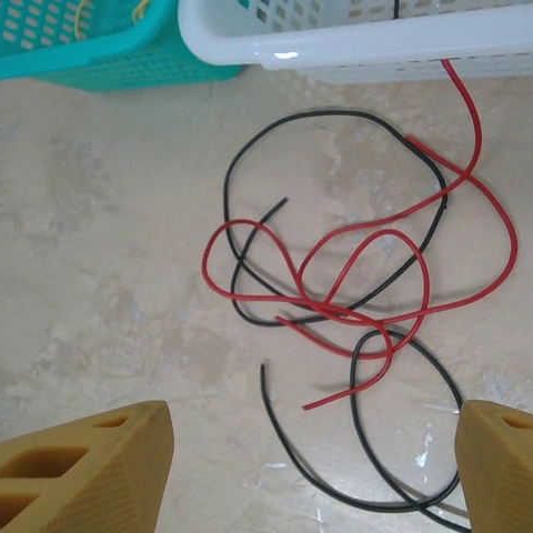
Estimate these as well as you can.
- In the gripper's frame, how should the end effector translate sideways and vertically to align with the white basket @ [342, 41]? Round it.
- Right by 0.01 meters; up by 0.07 meters
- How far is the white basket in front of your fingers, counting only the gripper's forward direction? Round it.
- 0.14 meters
